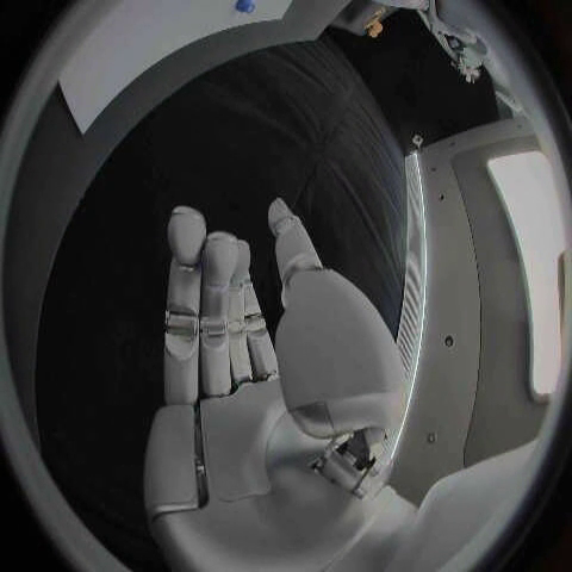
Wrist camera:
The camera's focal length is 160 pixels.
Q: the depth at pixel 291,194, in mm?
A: 711 mm
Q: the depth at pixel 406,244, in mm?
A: 1573 mm
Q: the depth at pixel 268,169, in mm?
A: 636 mm
